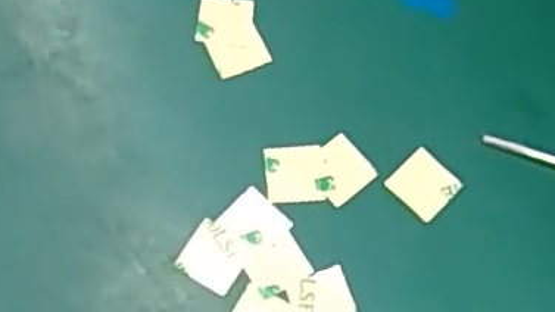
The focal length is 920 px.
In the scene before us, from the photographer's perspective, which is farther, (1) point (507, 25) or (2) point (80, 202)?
(1) point (507, 25)

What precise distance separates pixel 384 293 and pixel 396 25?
0.256 feet

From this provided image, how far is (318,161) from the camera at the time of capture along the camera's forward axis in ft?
0.808

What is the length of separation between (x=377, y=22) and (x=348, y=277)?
0.248 ft

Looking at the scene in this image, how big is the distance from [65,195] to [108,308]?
3.3cm

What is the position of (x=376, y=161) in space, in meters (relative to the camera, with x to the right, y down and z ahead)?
(0.026, 0.001, 0.248)

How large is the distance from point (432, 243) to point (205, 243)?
0.193ft

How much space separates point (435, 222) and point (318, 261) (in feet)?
0.108

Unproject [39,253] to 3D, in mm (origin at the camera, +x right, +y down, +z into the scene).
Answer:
(-61, 25, 232)

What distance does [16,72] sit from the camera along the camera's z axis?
24.9 centimetres

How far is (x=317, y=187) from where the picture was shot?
0.801 ft

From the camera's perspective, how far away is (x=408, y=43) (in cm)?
26.2

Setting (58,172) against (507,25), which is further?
(507,25)

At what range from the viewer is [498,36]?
26.8 cm

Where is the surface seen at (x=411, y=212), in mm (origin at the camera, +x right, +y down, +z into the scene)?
(35, 15, 245)

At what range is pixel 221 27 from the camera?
25.8cm

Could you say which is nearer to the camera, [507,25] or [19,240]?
[19,240]

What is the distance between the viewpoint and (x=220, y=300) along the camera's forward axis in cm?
23.0

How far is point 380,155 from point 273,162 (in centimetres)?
2.9

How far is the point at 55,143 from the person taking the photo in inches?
9.61

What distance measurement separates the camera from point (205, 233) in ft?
0.776
